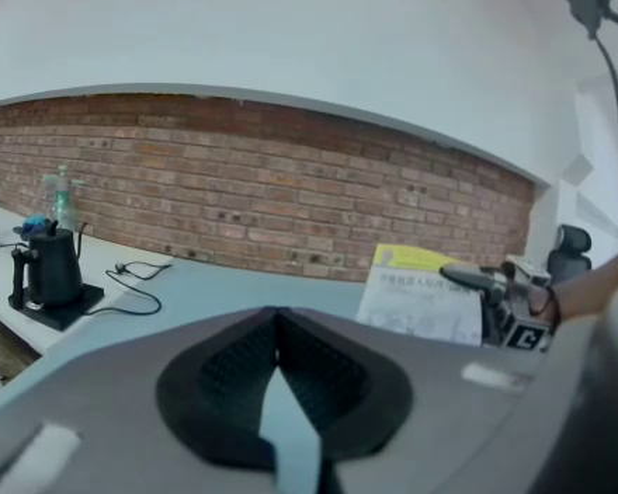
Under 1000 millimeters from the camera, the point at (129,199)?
yes
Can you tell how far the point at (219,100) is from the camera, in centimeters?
62.6 centimeters
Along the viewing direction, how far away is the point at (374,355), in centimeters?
7.4 centimeters
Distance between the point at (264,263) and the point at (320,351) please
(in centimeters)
75.9 centimeters
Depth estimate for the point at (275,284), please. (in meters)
0.753 meters
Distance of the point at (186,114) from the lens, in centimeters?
61.3 centimeters
